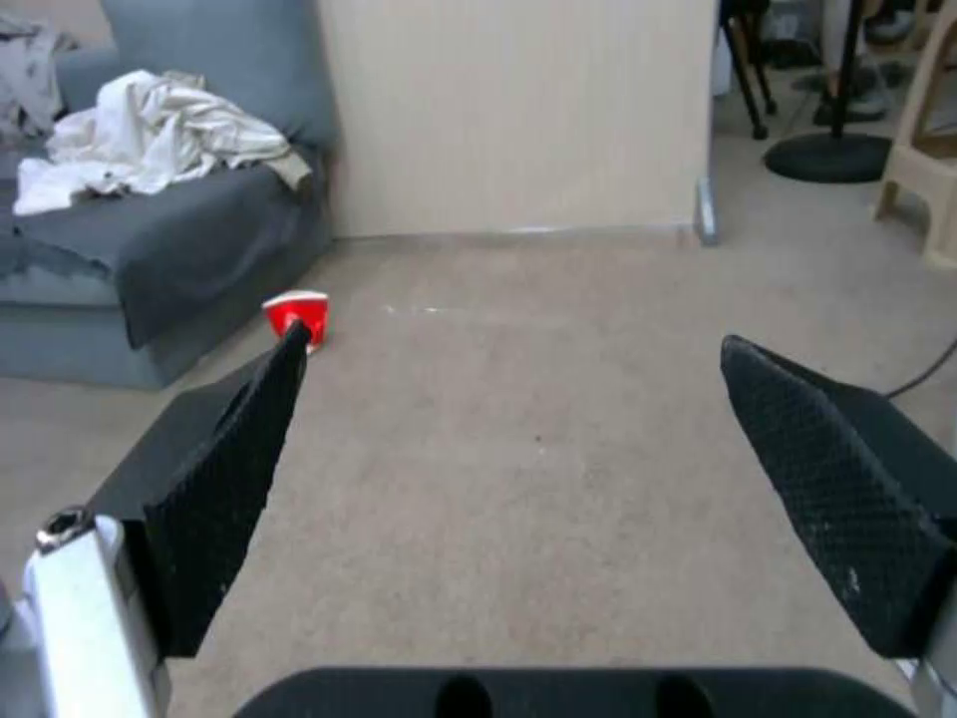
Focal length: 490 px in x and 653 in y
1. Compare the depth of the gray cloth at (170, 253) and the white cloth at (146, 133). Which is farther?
white cloth
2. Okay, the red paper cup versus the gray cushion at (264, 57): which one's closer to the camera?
red paper cup
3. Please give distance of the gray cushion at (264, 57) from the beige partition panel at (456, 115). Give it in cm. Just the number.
55.1
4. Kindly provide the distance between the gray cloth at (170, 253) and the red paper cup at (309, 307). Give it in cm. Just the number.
29.8
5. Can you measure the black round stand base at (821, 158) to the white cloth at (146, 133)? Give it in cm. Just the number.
200.4
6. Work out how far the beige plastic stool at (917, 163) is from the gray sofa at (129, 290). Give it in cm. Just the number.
173.2
